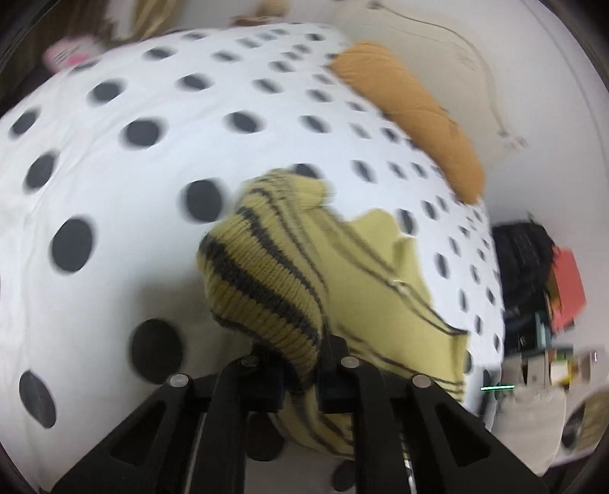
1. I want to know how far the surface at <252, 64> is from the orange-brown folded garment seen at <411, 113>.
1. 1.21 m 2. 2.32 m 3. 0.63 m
3
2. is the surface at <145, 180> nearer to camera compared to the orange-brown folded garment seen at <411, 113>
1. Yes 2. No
1
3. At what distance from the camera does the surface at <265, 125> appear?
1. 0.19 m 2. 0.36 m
2
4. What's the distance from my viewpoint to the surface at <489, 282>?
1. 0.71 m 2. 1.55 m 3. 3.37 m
1
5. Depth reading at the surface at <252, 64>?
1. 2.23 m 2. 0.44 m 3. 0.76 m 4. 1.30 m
2
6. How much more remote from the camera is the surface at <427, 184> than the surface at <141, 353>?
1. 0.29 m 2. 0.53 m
2
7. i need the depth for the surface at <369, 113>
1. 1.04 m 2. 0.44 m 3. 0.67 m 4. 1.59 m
3
